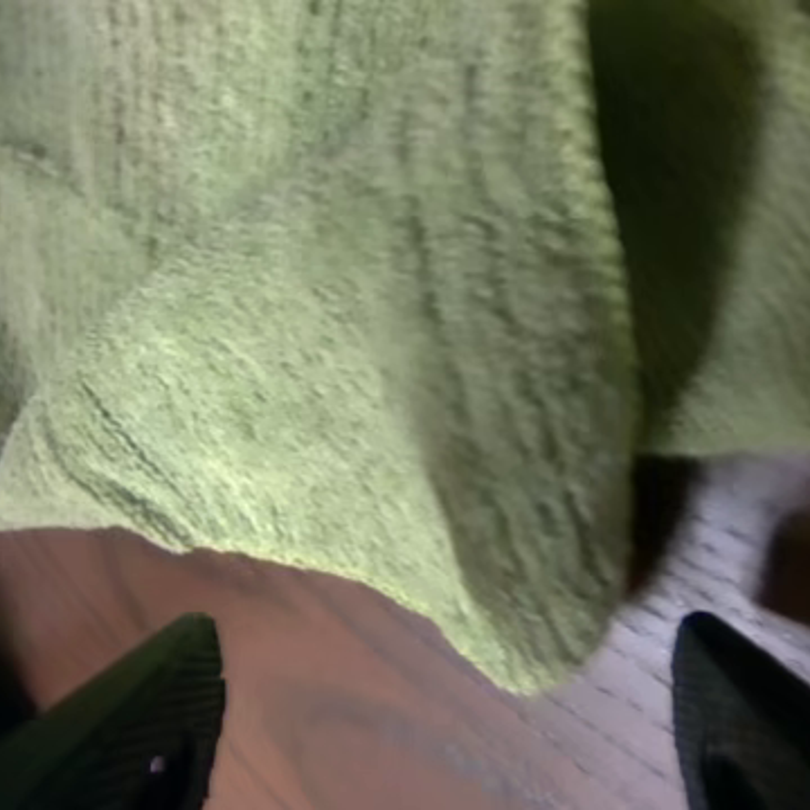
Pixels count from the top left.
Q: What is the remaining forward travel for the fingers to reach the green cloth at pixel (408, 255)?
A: 1.0 inches more.
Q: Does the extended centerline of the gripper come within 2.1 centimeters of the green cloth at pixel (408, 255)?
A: No
